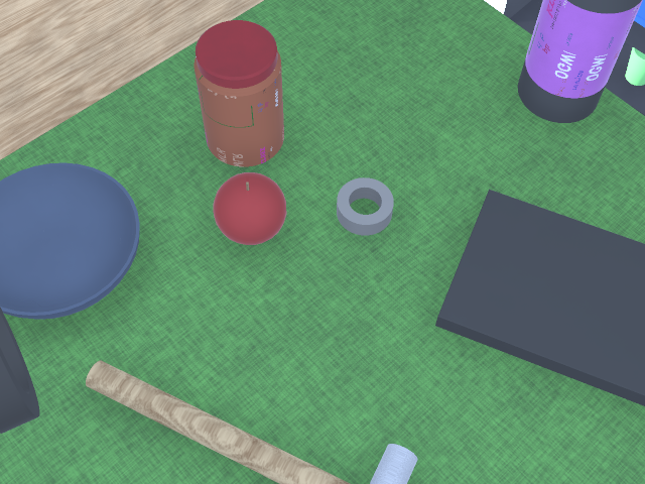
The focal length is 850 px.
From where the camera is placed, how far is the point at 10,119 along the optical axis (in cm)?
113.3

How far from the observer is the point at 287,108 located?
0.906 metres

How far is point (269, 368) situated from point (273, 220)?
0.134 meters

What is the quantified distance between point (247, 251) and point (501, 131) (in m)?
0.299

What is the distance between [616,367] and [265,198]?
0.342 meters

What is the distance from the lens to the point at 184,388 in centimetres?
74.1

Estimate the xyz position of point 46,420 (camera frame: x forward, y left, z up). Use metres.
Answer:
(0.725, 0.232, -0.151)

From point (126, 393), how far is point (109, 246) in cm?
15.9

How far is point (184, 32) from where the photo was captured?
1258mm

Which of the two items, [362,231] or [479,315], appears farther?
[362,231]

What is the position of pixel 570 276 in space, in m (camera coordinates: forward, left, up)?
(0.780, -0.228, -0.032)

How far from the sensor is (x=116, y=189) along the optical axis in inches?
31.58

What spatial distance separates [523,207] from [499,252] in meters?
0.059

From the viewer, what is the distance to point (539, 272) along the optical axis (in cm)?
78.2

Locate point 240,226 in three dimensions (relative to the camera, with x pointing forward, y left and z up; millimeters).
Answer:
(773, 74, 14)

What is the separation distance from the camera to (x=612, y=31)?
2.590ft

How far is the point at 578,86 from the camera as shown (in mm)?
851

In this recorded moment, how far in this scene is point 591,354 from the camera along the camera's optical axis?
2.426 ft

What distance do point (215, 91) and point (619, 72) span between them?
1.297 m
